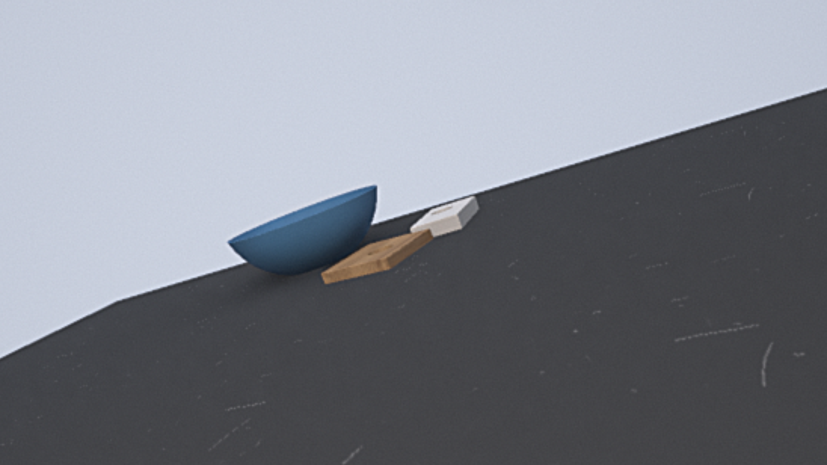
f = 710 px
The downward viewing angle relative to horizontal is 8°.
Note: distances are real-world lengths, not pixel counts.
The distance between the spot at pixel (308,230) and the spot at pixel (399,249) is 4.6 inches.
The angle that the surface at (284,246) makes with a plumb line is 29°.
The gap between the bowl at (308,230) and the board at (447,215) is 2.2 inches.
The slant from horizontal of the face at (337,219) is 67°.
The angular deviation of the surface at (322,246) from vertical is 41°.
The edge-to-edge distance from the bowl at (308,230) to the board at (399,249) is 1.0 inches.
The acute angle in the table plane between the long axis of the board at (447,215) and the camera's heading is 20°.
